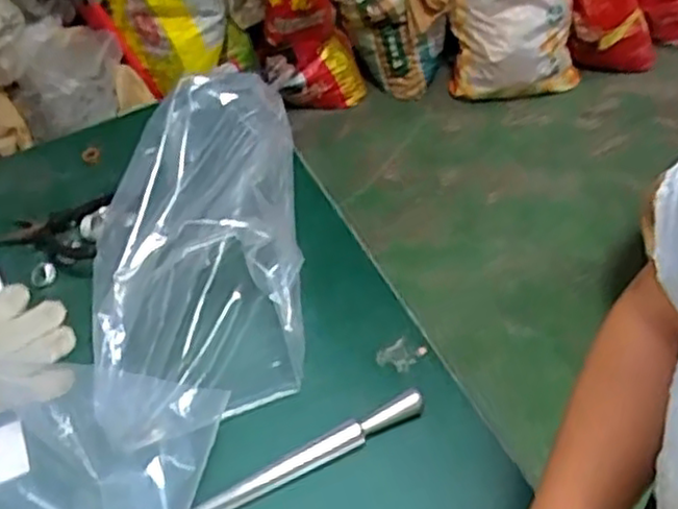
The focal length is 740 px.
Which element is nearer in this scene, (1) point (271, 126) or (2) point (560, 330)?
(1) point (271, 126)

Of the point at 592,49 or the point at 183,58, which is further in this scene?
the point at 592,49

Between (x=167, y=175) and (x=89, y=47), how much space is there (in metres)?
1.195

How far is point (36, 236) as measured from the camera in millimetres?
805

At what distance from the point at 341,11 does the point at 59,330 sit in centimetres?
149.7

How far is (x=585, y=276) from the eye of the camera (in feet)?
5.448

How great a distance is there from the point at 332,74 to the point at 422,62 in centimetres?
26.0

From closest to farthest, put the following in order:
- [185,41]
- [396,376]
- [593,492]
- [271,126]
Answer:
1. [593,492]
2. [396,376]
3. [271,126]
4. [185,41]

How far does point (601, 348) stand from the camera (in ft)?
1.442

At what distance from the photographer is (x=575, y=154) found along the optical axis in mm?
1963

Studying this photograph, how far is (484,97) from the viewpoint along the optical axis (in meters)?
2.108

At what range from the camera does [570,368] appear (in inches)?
62.60

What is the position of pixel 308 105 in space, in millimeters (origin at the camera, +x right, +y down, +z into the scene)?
(-87, -426, 2111)

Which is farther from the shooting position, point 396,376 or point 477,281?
point 477,281

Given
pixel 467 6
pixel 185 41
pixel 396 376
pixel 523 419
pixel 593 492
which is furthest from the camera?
pixel 467 6

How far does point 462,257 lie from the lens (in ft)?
5.514

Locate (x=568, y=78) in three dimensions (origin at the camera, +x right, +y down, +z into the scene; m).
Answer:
(0.653, -0.500, 2.091)

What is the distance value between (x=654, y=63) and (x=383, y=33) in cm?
80.5

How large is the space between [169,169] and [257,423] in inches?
11.59

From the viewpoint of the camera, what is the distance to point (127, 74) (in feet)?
5.326

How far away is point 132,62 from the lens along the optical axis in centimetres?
179.5

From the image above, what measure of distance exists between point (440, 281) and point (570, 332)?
0.305 meters

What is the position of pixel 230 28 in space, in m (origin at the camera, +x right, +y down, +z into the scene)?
(-0.281, -0.586, 1.913)
